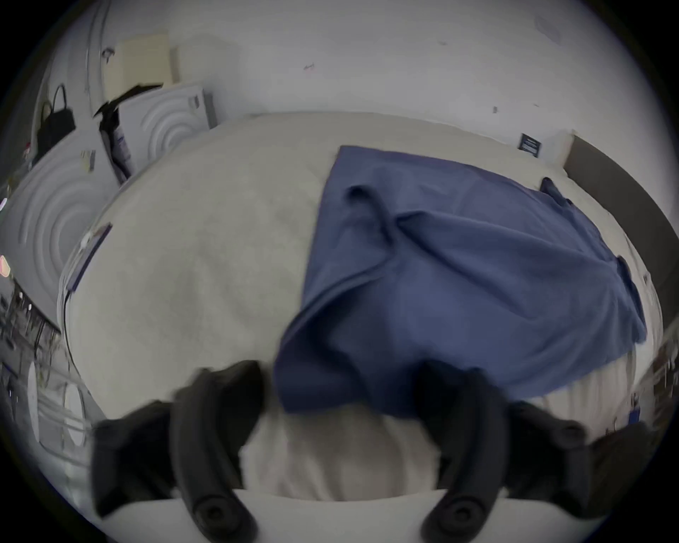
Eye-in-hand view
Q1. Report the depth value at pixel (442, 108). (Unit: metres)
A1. 0.689 meters

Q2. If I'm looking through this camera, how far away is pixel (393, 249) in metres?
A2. 0.174 meters

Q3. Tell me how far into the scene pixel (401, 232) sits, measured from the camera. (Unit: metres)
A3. 0.186 meters

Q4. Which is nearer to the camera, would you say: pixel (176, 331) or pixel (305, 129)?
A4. pixel (176, 331)

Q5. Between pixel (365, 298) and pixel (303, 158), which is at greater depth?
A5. pixel (303, 158)

